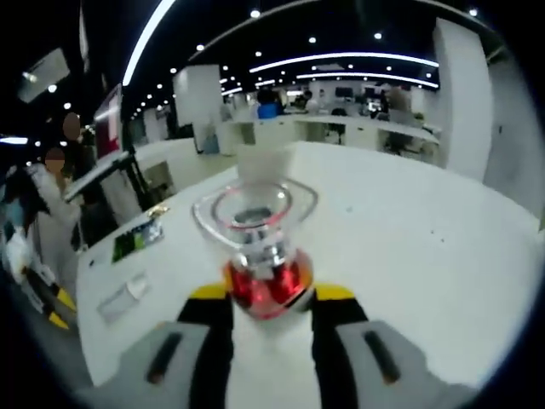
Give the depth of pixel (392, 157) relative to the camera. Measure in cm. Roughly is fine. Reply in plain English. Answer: The depth of pixel (392, 157) is 66 cm.
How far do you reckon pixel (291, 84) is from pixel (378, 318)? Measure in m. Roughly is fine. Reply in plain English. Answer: Measured in 3D, the distance from pixel (291, 84) to pixel (378, 318) is 5.73 m.
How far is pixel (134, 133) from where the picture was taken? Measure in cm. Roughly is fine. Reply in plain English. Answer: The distance between the lens and pixel (134, 133) is 352 cm.
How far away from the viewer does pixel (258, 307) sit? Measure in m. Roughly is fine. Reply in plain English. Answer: From the viewpoint of this photo, pixel (258, 307) is 0.07 m away.
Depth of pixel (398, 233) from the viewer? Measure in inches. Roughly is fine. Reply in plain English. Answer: From where the picture was taken, pixel (398, 233) is about 11 in away.
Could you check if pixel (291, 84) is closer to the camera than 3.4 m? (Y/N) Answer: N.
